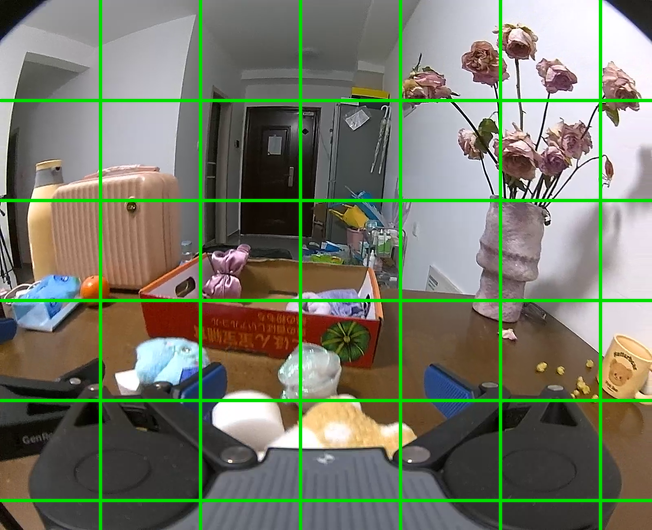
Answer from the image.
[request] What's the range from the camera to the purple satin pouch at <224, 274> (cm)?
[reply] Roughly 50.7 centimetres from the viewpoint.
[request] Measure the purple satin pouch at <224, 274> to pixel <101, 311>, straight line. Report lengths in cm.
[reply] approx 25.0 centimetres
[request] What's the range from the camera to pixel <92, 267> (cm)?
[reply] Roughly 49.2 centimetres.
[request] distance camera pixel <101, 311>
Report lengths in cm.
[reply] Somewhere near 44.0 centimetres.
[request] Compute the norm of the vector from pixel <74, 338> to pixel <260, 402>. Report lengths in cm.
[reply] Best guess: 36.4 centimetres.
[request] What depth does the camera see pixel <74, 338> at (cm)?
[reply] 34.8 centimetres.
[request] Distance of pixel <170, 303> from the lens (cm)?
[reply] Roughly 36.0 centimetres from the viewpoint.
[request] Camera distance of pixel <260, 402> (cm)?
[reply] Estimated at 22.3 centimetres.
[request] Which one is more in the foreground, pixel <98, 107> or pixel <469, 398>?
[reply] pixel <469, 398>
